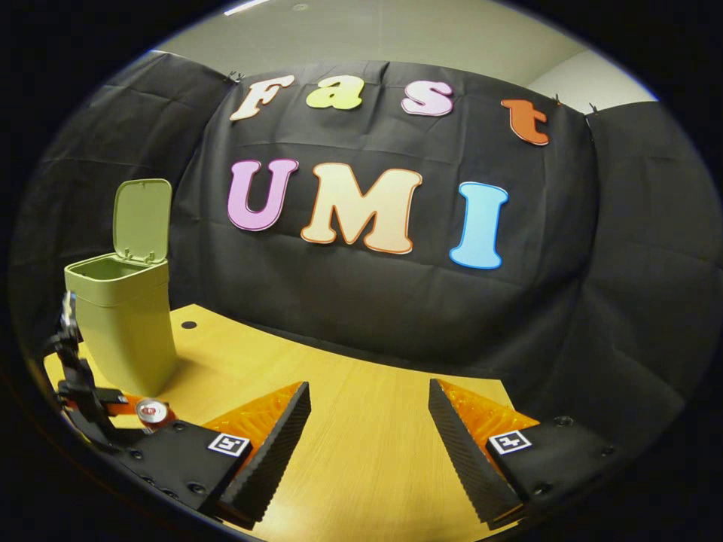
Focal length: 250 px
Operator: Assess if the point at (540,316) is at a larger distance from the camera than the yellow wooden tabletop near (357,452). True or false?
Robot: True.
